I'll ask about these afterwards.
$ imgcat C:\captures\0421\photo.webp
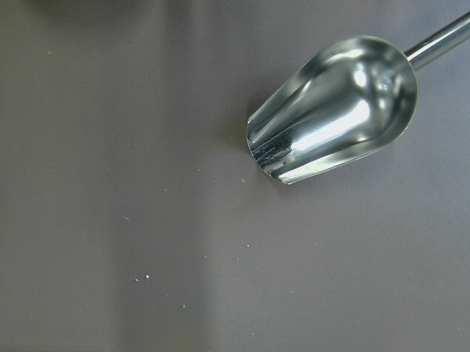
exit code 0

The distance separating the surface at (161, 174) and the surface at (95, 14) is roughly 16.3 centimetres.
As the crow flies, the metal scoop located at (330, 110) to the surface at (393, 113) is 5.1 centimetres.
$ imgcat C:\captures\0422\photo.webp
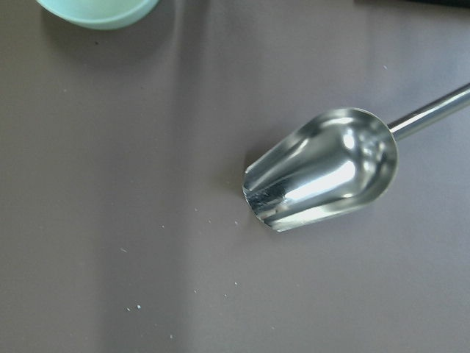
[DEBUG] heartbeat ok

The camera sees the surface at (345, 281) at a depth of 33.9 centimetres.
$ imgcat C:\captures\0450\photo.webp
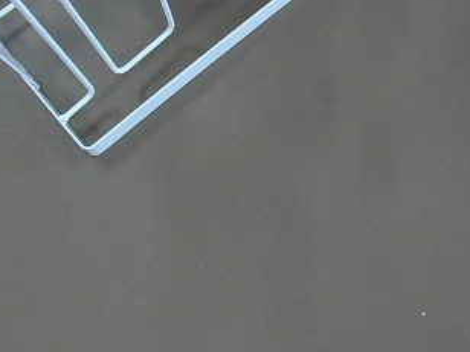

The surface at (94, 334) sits 40.2 centimetres from the camera.
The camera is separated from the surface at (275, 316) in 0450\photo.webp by 38.9 centimetres.
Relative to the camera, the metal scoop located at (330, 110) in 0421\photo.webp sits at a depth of 28.9 centimetres.
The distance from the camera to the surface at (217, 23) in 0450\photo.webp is 43.2 centimetres.
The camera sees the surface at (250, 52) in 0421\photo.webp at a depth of 31.7 centimetres.
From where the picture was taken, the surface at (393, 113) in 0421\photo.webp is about 28.5 centimetres away.
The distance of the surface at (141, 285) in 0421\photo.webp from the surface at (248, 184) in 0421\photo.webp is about 14.2 centimetres.
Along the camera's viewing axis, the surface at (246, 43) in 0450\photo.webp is 42.7 centimetres out.
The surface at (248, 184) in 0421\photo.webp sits 32.3 centimetres from the camera.
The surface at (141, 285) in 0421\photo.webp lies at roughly 32.9 centimetres from the camera.
